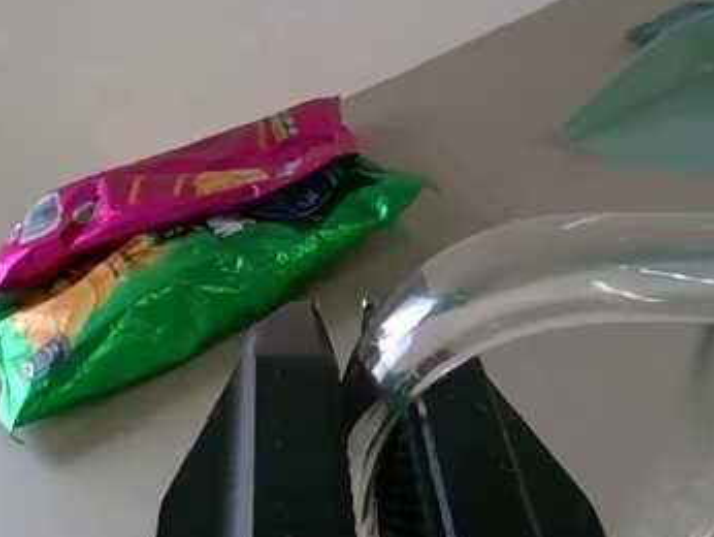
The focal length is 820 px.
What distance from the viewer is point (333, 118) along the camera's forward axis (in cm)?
41.6

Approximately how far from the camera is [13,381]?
29.7 centimetres

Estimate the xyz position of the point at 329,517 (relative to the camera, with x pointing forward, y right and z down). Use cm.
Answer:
(6.2, -0.2, 1.9)

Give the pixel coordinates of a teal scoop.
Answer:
(702,100)

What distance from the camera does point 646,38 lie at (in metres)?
0.484

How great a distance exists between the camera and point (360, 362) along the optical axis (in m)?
0.082

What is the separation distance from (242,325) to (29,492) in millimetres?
103

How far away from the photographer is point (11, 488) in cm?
27.0

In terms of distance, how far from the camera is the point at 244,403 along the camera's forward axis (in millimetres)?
72

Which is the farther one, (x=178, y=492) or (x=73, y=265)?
(x=73, y=265)

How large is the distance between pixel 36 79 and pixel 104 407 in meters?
0.337

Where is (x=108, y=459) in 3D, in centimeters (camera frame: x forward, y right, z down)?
(27.3, -8.5, 6.6)

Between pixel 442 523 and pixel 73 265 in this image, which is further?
pixel 73 265

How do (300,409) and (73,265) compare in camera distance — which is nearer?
(300,409)

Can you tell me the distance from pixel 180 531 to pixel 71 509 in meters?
0.215

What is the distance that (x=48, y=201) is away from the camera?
0.387m

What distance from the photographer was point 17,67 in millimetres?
538
